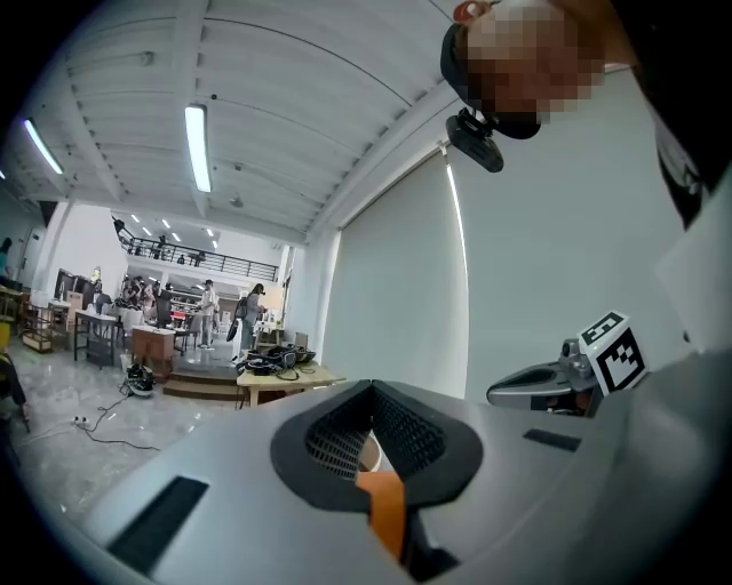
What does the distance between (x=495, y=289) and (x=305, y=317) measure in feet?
7.453

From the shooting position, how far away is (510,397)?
0.142 metres

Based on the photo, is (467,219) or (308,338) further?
(308,338)

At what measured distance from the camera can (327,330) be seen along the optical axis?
80.71 inches

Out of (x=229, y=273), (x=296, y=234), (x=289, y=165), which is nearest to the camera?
(x=289, y=165)

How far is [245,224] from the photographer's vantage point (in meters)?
2.412

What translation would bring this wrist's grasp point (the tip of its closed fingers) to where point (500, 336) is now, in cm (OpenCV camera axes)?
(57.2, 13.6, 54.7)

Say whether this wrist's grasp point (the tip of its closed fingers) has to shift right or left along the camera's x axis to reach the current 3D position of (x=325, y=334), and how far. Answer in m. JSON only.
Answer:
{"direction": "left", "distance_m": 0.566}

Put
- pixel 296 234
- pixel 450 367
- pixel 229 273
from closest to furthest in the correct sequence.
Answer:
1. pixel 450 367
2. pixel 296 234
3. pixel 229 273

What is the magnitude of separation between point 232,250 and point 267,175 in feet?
10.653

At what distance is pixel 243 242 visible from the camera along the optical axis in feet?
12.962

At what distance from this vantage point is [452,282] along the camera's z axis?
91.7 centimetres

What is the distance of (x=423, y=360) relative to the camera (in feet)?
3.313

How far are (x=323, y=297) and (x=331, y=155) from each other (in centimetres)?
161.0

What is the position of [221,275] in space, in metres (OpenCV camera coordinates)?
(-3.879, -0.476, 3.687)

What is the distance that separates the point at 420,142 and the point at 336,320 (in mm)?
1879

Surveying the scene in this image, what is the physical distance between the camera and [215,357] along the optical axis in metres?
2.651

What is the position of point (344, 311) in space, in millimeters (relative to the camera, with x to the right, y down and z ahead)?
(-270, 183, 1815)

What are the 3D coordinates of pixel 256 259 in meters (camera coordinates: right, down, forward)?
(-3.038, -0.918, 4.112)

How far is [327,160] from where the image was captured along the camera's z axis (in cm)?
153.7

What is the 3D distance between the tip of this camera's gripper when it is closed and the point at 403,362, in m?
1.119

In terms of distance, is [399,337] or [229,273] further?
[229,273]

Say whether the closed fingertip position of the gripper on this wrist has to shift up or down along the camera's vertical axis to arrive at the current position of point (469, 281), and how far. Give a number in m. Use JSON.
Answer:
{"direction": "up", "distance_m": 0.118}

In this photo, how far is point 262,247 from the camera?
4222mm

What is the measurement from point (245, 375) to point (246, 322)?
6.799ft

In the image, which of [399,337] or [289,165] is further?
[289,165]

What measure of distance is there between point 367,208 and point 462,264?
133.8cm
